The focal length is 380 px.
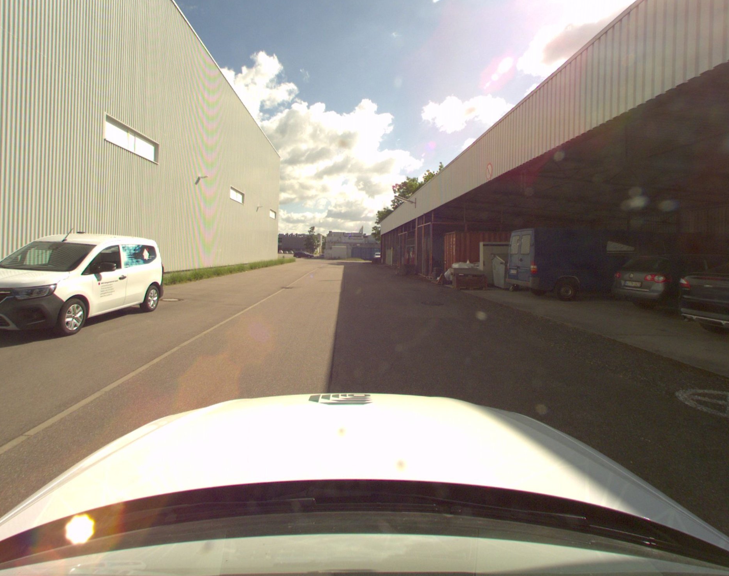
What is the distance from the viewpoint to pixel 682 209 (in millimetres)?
22648

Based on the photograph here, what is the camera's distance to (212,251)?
26.0m

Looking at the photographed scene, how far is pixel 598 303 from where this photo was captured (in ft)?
38.7

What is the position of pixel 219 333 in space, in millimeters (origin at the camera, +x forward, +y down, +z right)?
(7113, 846, -2784)

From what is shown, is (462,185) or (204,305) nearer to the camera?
(204,305)

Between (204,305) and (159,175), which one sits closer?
(204,305)

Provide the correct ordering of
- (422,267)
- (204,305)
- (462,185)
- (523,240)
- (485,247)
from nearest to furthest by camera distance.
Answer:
(204,305) < (523,240) < (462,185) < (485,247) < (422,267)

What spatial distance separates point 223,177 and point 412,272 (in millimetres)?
15867

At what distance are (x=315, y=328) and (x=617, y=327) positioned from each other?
233 inches

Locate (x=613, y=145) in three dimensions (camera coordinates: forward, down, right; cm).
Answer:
(1332, -487, 849)

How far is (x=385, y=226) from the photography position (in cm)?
4567

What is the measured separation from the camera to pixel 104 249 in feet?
23.4

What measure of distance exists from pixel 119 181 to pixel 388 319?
13.3 metres

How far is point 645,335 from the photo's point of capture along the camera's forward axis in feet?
23.7

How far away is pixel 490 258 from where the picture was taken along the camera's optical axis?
16929 mm

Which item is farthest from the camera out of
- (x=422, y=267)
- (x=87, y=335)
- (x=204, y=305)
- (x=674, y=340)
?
(x=422, y=267)

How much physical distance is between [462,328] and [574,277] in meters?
6.82

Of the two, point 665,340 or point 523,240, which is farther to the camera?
point 523,240

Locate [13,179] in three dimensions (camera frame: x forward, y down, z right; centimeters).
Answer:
(973, -303, -1004)

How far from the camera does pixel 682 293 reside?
7455 mm

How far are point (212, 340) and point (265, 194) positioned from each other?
38.8 m

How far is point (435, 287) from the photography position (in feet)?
54.8

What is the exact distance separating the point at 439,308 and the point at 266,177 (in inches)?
1450
